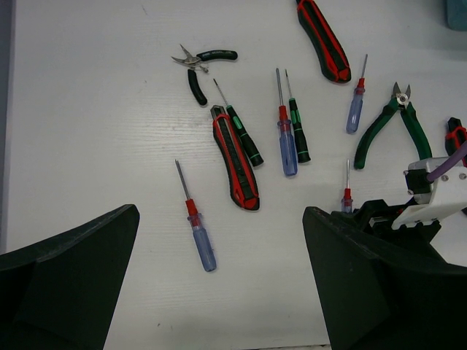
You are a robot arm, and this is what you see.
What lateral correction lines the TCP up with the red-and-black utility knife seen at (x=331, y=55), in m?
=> Just about 0.155m right.
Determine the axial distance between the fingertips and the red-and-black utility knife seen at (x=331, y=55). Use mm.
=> 331mm forward.
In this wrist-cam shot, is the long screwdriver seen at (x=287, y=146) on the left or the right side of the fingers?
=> That's right.
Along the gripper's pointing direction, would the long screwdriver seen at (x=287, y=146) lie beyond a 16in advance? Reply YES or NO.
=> NO
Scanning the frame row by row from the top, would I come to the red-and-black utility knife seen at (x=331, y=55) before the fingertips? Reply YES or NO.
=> YES.
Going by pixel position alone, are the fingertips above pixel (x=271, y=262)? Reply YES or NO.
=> YES.
